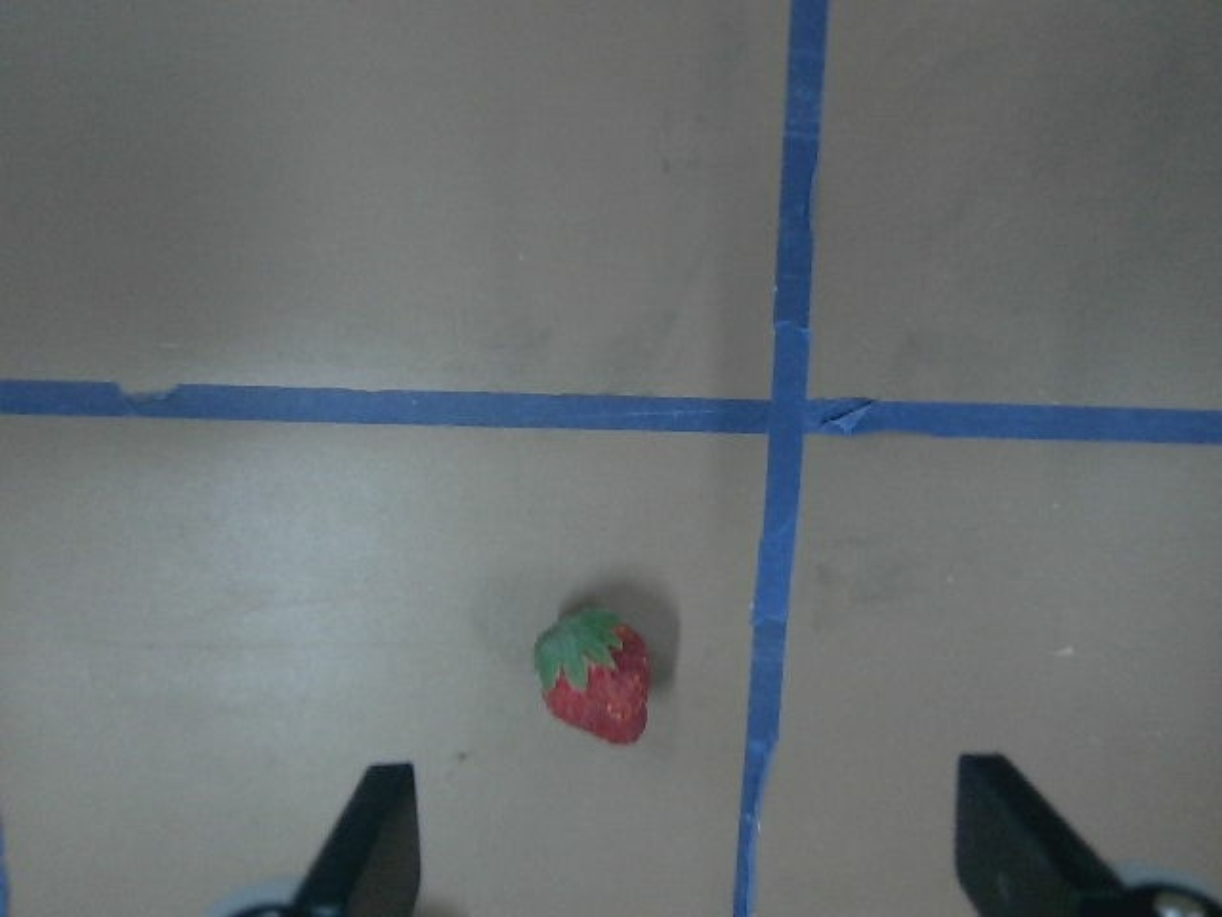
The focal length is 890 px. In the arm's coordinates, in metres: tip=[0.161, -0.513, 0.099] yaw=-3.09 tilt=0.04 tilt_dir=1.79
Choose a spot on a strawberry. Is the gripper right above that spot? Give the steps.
Strawberry: pixel (592, 660)
Going straight down, the gripper lands at: (655, 603)
Error right in the picture ≈ -0.018 m
Error up in the picture ≈ -0.006 m
Picture right, in the arm's axes = (cos(yaw), sin(yaw)) = (cos(-3.09), sin(-3.09)) = (-0.999, -0.052)
Picture up, in the arm's axes = (-sin(yaw), cos(yaw)) = (0.052, -0.999)
Move = error right × picture right + error up × picture up = -0.018 × (-0.999, -0.052) + (-0.006) × (0.052, -0.999) = (0.018, 0.007) m
New position = tip + move = (0.161, -0.513) + (0.018, 0.007) = (0.179, -0.506) m
Distance to move = √(0.018² + 0.007²) = 0.019 m
Lined up (within 0.02 m)? 0.019 < 0.02, so yes
